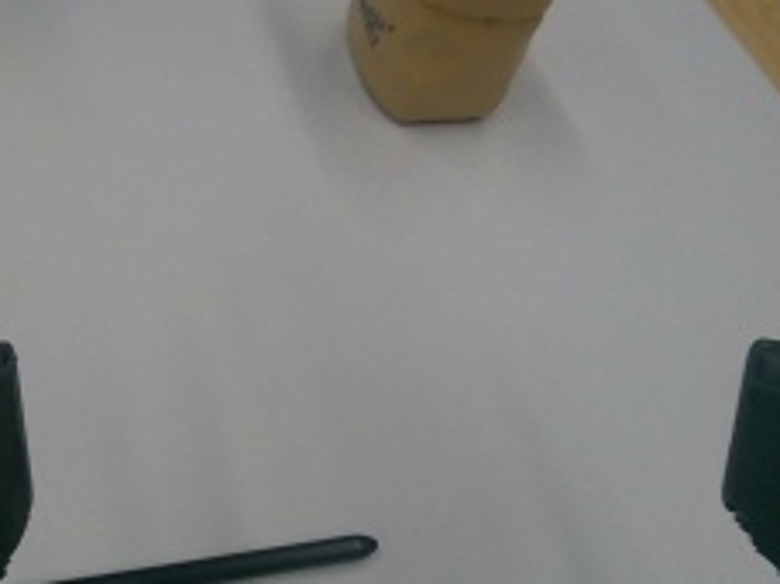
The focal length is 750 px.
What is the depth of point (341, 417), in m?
0.246
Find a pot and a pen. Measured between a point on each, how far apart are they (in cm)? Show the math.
Pot: at (458, 12), depth ≈ 27.8 cm
Pen: at (190, 578), depth ≈ 20.8 cm
Offset in the image plane ≈ 20.7 cm
Depth offset = 27.8 − 20.8 = 7.0 cm
Distance = √(offset in the image plane² + depth offset²) = √(20.7² + 7.0²) = 21.9 cm
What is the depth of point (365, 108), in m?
0.328
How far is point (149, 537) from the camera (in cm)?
21.4
